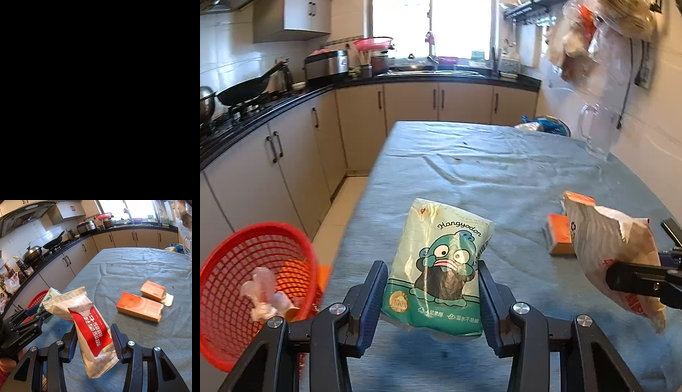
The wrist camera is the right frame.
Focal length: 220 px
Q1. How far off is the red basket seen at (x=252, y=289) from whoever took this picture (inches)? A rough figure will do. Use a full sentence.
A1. The red basket seen at (x=252, y=289) is at a depth of 8 in.

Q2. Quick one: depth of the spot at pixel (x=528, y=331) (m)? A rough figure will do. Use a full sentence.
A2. Seen from the camera, the spot at pixel (x=528, y=331) lies at a depth of 0.06 m.

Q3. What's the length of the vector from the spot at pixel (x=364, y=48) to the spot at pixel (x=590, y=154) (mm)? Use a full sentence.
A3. Taking depth into account, the spot at pixel (x=364, y=48) and the spot at pixel (x=590, y=154) are 1724 mm apart.

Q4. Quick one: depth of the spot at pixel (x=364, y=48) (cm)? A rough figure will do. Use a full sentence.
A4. Seen from the camera, the spot at pixel (x=364, y=48) lies at a depth of 140 cm.

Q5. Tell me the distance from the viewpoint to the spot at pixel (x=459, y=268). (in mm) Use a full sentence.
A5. From the viewpoint of this photo, the spot at pixel (x=459, y=268) is 104 mm away.

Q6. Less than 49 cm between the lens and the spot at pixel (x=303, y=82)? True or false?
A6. false

